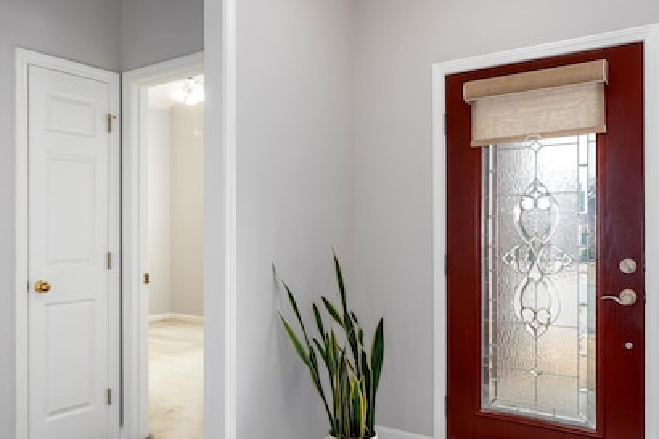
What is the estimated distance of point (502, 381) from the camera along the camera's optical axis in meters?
2.90

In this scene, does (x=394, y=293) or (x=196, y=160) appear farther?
(x=196, y=160)

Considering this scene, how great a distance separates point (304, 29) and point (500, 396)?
2.07 m

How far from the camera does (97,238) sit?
3195 mm

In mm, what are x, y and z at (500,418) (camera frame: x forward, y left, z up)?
(2866, -841, -984)

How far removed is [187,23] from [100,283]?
1492mm

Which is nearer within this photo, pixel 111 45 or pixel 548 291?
pixel 548 291

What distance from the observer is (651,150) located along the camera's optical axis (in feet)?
8.45

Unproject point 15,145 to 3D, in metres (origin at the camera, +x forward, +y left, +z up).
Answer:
(2.80, 1.52, 0.36)

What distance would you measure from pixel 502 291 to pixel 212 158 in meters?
1.54

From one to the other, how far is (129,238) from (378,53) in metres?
1.74

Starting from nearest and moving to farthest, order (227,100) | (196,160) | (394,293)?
1. (227,100)
2. (394,293)
3. (196,160)

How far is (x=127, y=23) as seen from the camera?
338 centimetres

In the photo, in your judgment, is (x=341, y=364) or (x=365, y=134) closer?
(x=341, y=364)

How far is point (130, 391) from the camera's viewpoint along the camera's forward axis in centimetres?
322

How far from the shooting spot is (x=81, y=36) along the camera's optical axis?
317cm

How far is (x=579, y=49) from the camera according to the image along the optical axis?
278 centimetres

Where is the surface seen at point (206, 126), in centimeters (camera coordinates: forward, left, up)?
(251, 53, 39)

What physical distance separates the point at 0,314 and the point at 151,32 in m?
1.69

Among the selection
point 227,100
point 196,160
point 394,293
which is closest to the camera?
point 227,100

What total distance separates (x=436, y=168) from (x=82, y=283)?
6.50 ft

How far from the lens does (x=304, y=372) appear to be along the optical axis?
2.92 meters

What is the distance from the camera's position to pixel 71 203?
306 cm
